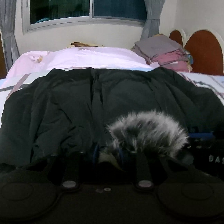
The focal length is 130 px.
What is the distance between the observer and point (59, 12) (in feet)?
3.69

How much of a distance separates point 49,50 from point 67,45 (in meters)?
0.23

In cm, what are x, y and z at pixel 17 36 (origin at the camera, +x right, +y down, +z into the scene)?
(-117.7, -97.6, 107.0)

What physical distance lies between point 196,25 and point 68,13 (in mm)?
1562

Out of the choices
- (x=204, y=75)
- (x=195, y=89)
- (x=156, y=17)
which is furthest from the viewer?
(x=156, y=17)

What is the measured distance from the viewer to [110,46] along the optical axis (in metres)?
1.53

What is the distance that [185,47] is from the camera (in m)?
1.25

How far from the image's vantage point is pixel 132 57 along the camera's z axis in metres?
0.61

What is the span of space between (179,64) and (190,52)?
0.36 metres

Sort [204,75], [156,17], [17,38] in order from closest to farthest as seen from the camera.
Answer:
[204,75] < [17,38] < [156,17]

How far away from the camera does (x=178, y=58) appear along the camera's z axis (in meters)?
1.08

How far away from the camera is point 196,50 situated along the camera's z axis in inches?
42.86

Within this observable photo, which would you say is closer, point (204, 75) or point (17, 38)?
point (204, 75)

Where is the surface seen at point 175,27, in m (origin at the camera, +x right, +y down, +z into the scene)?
(0.923, -1.228, 1.387)

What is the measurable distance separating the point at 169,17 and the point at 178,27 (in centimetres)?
20.7

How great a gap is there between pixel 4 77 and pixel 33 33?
0.70 metres

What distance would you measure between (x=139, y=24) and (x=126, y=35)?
0.896 ft

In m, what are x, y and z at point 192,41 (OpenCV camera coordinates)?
(0.949, -0.842, 1.108)

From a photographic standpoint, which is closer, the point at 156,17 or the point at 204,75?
the point at 204,75

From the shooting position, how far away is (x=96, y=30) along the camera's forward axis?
1365 millimetres

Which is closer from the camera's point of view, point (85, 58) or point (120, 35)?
point (85, 58)

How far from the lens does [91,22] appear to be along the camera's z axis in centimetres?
129.8

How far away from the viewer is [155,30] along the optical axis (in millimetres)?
1424
